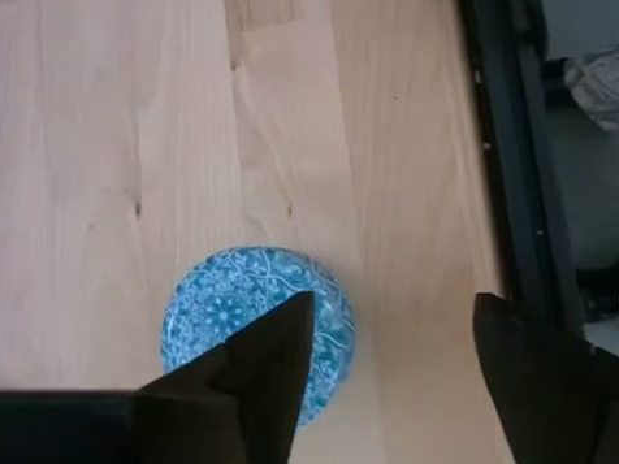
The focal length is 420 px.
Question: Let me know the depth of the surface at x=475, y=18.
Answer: 16.6 cm.

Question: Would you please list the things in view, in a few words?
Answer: Patterned blue disc, wooden surface, black-edged item, crumpled greyish material, dark gripper fingers.

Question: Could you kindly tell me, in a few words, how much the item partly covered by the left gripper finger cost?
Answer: Sorry, the photo can't show its price.

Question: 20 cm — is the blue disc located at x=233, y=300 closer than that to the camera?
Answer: Yep.

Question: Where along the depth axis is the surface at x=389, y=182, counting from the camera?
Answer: 17.1 cm.

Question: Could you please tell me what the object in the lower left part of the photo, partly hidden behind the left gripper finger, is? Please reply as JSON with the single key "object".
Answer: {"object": "a round blue disc with a white floral pattern"}

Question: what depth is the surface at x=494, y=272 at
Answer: 15.8 cm.

